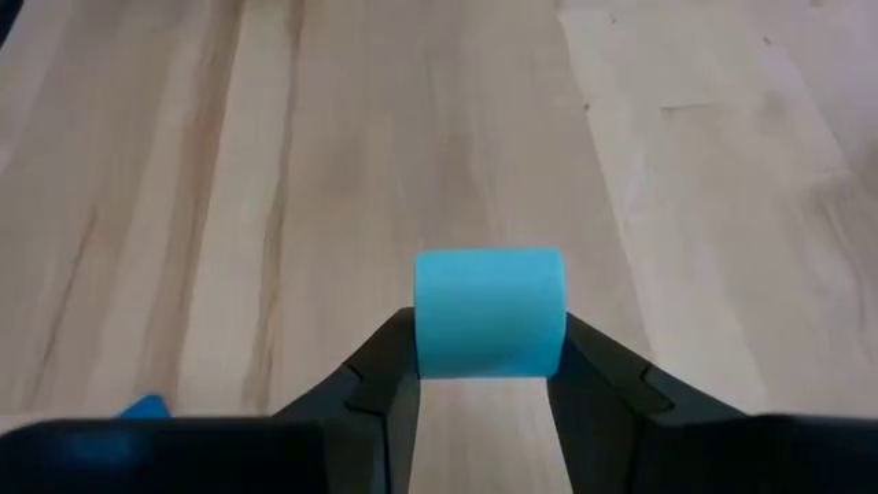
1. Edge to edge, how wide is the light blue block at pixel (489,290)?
about 2.9 centimetres
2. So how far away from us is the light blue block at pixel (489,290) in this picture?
about 8.7 centimetres
